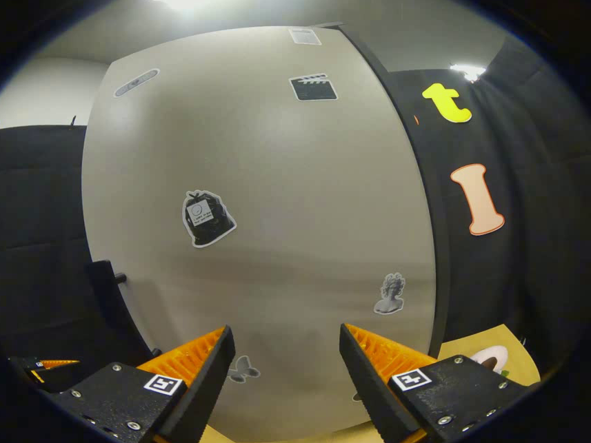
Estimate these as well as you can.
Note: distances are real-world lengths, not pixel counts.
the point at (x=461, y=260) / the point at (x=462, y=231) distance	0.112m.
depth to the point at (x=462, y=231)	0.599m.
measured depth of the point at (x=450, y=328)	0.551m.
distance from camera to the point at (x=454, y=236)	0.608m.
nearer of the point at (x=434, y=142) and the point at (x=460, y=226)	The point at (x=460, y=226).
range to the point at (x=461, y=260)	0.583m.
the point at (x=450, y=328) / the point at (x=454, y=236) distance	0.382m.
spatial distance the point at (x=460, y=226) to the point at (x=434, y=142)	0.386m.
